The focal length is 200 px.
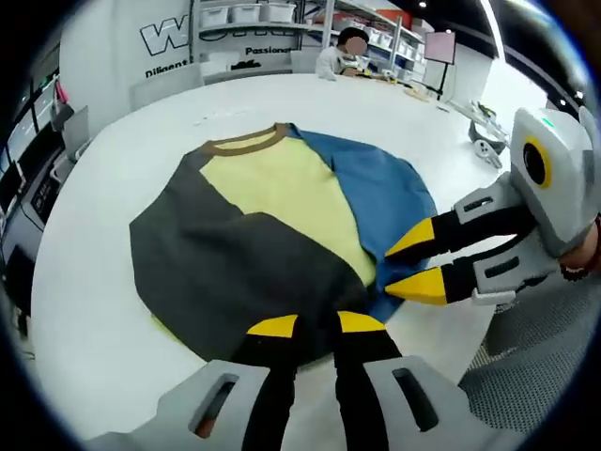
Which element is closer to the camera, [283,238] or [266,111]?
[283,238]

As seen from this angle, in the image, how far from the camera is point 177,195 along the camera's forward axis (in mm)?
191

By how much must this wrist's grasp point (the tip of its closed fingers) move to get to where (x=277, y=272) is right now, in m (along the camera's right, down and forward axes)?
(-0.015, -0.020, 0.001)

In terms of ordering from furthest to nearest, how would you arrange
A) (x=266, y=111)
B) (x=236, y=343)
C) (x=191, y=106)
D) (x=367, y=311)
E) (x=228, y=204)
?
(x=191, y=106)
(x=266, y=111)
(x=228, y=204)
(x=367, y=311)
(x=236, y=343)

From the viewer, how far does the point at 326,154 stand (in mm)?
266

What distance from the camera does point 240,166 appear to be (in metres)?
0.238

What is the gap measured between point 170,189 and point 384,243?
244 millimetres

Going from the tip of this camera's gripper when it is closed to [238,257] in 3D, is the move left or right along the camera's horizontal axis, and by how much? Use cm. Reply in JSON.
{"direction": "left", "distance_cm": 4.3}

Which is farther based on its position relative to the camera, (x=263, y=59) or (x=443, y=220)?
(x=263, y=59)

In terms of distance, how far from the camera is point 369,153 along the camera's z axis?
0.237 metres

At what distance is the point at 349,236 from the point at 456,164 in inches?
14.60

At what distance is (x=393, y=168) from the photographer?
234 mm

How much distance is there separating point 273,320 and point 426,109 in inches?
40.80

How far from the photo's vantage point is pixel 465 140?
0.496 metres

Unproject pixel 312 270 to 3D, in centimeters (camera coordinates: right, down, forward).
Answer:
(0.5, 2.9, 12.6)

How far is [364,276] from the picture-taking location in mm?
142

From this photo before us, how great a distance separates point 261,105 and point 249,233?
1.379 ft

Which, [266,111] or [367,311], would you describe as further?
[266,111]

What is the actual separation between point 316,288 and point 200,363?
0.102m

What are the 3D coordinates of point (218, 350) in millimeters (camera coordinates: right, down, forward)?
(-56, 81, 102)

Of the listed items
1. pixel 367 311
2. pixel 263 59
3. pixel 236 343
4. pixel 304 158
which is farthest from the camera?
pixel 263 59

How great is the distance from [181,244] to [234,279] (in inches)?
2.19

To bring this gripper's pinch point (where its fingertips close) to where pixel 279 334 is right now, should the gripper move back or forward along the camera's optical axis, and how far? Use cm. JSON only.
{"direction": "back", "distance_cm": 4.3}

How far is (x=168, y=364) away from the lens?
9.4 centimetres

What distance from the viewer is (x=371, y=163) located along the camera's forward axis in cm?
22.8

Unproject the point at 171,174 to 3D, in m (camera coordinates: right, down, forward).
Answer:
(-0.189, -0.072, 0.230)

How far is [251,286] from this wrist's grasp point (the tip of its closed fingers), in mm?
34
